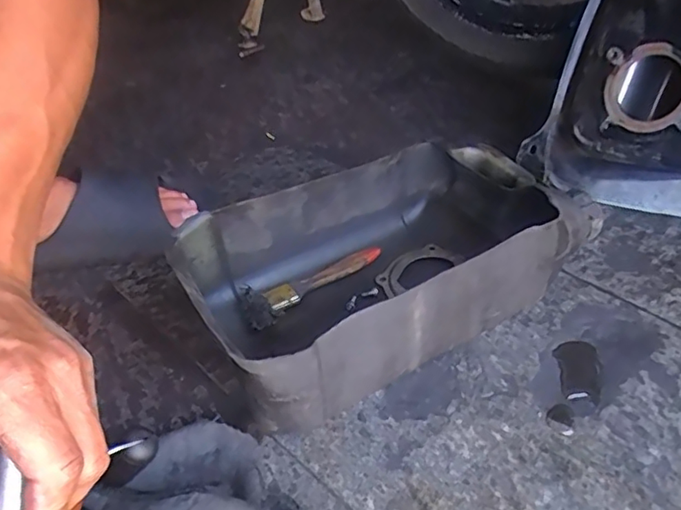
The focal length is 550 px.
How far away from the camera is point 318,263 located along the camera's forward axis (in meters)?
0.545

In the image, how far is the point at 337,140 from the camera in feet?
2.354

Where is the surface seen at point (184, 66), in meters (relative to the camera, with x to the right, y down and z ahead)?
(-0.263, -0.318, 0.932)

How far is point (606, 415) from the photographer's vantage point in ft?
1.326

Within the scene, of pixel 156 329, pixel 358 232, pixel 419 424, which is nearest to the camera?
pixel 419 424

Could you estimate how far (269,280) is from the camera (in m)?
0.524

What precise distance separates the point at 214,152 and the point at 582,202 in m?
0.454

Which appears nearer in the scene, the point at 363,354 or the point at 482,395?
the point at 363,354

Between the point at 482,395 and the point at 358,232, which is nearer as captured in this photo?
the point at 482,395

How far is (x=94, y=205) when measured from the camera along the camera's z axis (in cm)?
54.8

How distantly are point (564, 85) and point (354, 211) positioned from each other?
25.4 centimetres

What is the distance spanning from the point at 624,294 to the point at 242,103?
58.4 centimetres

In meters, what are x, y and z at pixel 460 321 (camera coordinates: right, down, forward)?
(0.091, 0.050, 0.416)

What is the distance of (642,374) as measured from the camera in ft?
1.403

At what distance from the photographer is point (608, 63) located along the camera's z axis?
1.677 feet

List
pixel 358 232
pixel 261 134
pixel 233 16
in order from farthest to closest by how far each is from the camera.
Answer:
pixel 233 16
pixel 261 134
pixel 358 232

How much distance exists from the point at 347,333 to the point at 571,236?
0.211m

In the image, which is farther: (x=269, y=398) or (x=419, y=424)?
(x=419, y=424)

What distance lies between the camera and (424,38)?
927mm

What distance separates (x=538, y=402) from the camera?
0.415 meters

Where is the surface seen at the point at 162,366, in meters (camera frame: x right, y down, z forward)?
(-0.149, 0.093, 0.461)

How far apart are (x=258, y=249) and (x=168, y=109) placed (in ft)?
1.388

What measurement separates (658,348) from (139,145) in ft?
2.087
